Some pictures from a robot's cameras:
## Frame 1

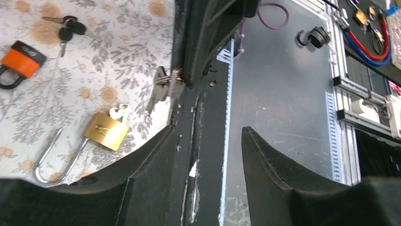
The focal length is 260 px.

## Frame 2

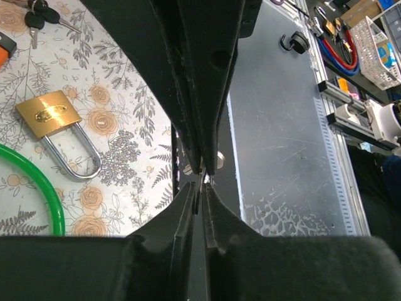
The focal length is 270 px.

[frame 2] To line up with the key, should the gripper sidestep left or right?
left

